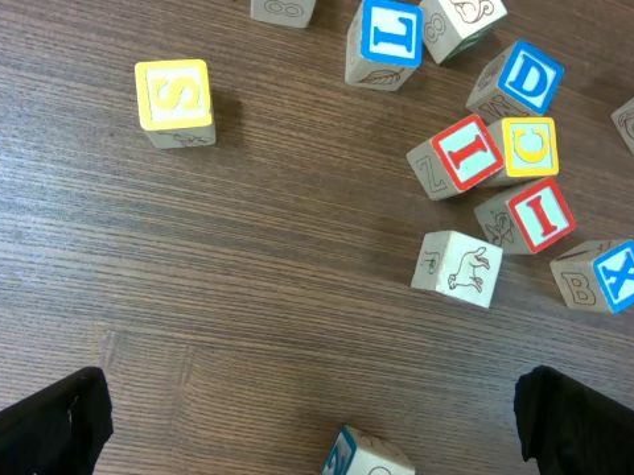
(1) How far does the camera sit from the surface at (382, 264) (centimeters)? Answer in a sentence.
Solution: The camera sees the surface at (382, 264) at a depth of 22.4 centimeters.
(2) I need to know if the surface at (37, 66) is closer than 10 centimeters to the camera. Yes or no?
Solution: No
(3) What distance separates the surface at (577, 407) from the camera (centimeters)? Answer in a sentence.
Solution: The camera sees the surface at (577, 407) at a depth of 7.6 centimeters.
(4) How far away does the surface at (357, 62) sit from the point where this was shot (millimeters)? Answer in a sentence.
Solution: In camera coordinates, the surface at (357, 62) has a depth of 204 millimeters.
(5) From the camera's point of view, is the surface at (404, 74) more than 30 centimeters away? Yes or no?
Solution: No
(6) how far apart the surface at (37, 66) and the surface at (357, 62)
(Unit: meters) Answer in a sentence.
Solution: A straight line from the surface at (37, 66) to the surface at (357, 62) would be 0.151 meters long.
